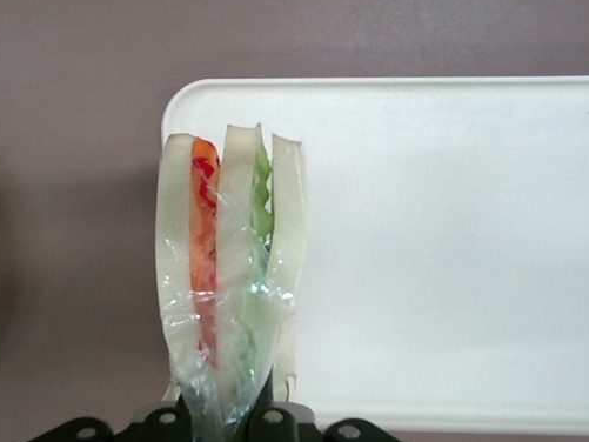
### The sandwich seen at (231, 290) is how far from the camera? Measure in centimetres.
12.6 centimetres

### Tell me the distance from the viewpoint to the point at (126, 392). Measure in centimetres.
37.3 centimetres

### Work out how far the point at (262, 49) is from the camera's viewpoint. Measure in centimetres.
30.5 centimetres

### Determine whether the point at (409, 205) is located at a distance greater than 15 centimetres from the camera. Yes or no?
yes

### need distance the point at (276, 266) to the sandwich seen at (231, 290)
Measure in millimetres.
15 millimetres

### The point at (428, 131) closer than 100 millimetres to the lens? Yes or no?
no

